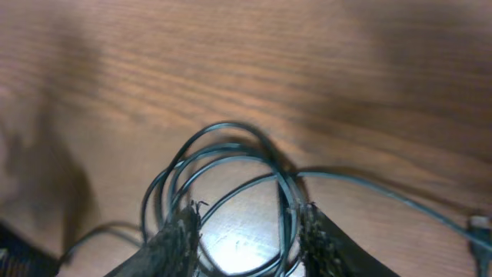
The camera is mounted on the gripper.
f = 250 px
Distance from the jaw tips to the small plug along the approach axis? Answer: About 2.5 in
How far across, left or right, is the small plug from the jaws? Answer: Right 6.6 in
